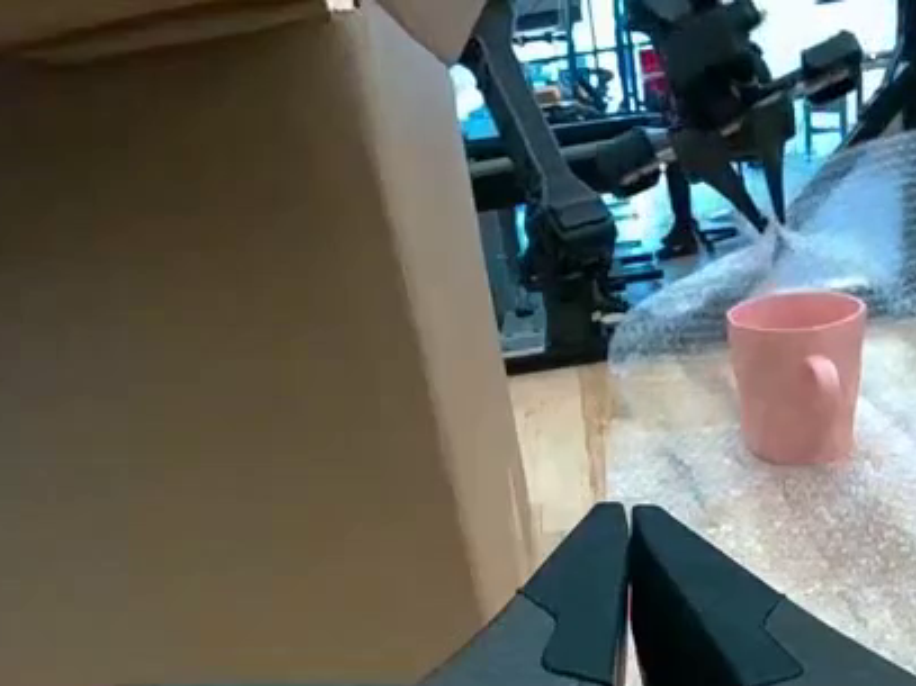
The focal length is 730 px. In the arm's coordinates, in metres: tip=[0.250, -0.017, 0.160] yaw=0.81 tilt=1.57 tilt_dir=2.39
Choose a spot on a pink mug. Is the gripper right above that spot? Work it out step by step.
Pink mug: pixel (793, 329)
Spot straight below the gripper: below the image
Gap right in the image: about 0.111 m
Gap up in the image: about 0.323 m
Image right, in the arm's axes = (cos(yaw), sin(yaw)) = (cos(0.81), sin(0.81)) = (0.689, 0.724)
Image up, in the arm's axes = (-sin(yaw), cos(yaw)) = (-0.724, 0.689)
Move = gap right * image right + gap up * image up = 0.111 * (0.689, 0.724) + 0.323 * (-0.724, 0.689) = (-0.157, 0.303) m
New position = tip + move = (0.250, -0.017) + (-0.157, 0.303) = (0.093, 0.286) m
Distance to move = sqrt((-0.157)^2 + 0.303^2) = 0.341 m
Lined up (within 0.02 m)? 0.341 >= 0.02, so no
